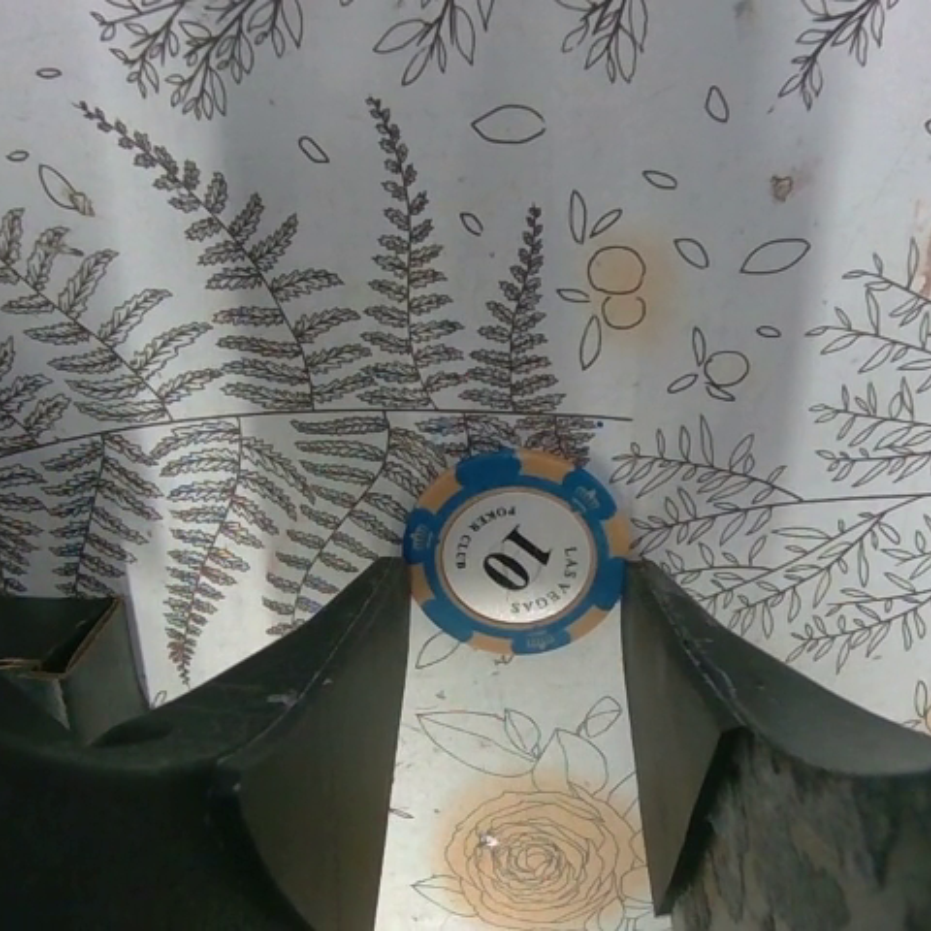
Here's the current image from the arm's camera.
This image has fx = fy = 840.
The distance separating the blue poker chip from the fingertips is 8mm.
